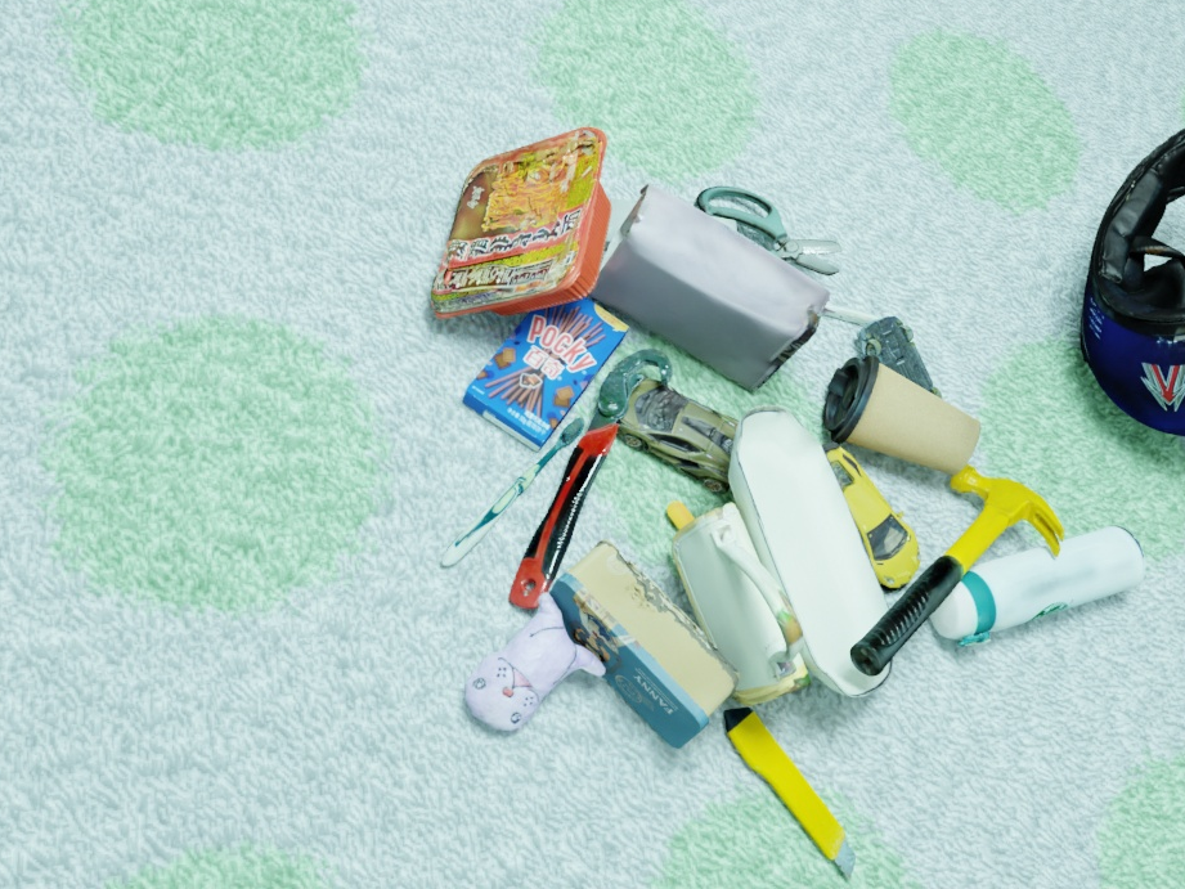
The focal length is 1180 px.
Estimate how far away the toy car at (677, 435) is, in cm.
110.4
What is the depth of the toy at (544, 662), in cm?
95.8
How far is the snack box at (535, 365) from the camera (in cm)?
109.6
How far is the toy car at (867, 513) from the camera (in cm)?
112.4
